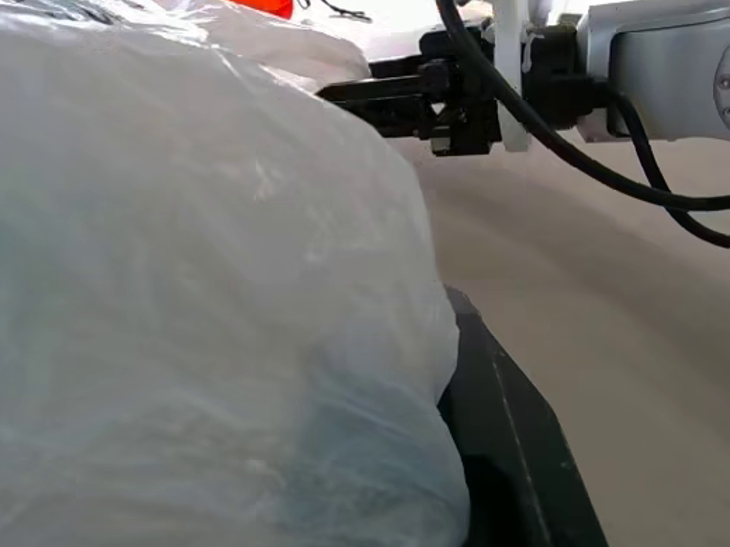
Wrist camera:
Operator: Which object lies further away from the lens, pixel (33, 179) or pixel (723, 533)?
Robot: It's pixel (723, 533).
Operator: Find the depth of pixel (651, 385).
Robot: I'd estimate 7.2 inches.
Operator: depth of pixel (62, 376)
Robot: 2.4 inches or so.
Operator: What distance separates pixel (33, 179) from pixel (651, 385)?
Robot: I get 7.3 inches.
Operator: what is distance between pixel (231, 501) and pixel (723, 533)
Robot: Around 5.5 inches.
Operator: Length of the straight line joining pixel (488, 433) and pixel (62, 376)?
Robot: Close to 1.9 inches.
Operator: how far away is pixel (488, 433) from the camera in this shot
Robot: The depth is 2.5 inches.
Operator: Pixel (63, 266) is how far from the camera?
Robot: 2.7 inches.
